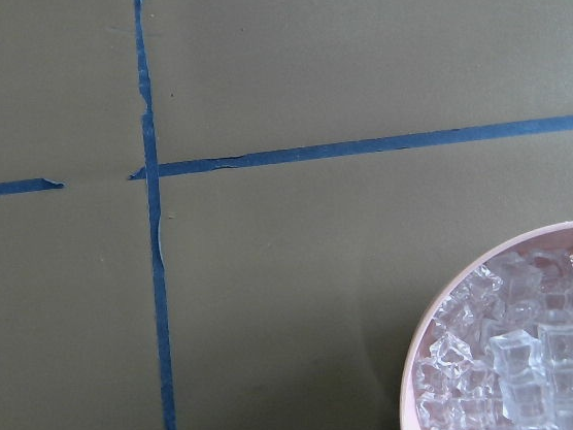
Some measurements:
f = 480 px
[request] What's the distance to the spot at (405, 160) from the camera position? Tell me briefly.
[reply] Maybe 353 mm.
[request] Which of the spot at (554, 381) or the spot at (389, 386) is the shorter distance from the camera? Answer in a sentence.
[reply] Pretty sure it's the spot at (554, 381).
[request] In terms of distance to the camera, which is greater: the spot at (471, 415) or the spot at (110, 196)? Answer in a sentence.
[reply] The spot at (110, 196), it's more distant.
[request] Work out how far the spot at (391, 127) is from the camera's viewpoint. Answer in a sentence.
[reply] The camera is 355 mm from the spot at (391, 127).
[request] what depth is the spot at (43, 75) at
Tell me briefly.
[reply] Looks like 384 mm.
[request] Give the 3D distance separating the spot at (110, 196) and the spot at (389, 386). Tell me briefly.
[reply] About 256 mm apart.
